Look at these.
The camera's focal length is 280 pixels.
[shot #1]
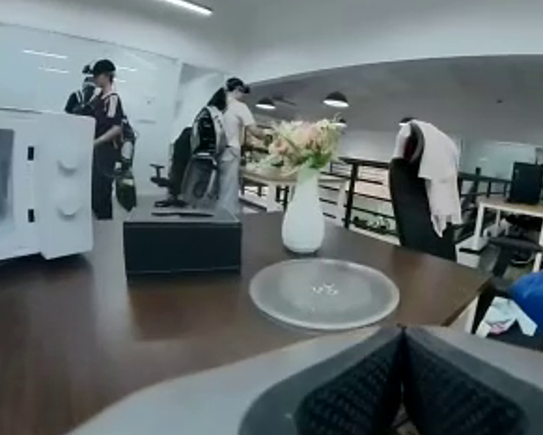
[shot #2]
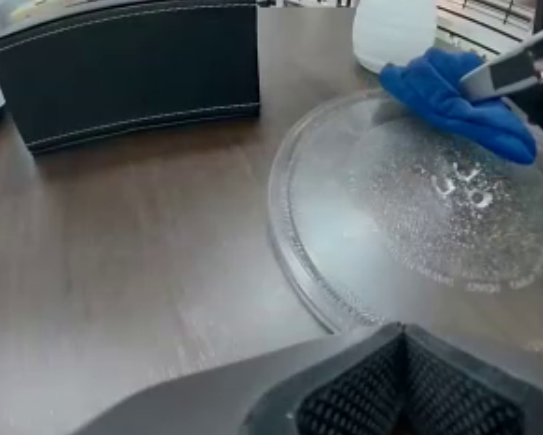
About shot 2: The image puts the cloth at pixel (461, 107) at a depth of seventeen centimetres.
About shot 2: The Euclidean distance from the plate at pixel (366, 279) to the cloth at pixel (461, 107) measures fifteen centimetres.
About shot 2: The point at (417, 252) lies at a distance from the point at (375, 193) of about five centimetres.
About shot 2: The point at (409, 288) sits twelve centimetres from the camera.
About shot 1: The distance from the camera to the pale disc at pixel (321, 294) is forty-nine centimetres.
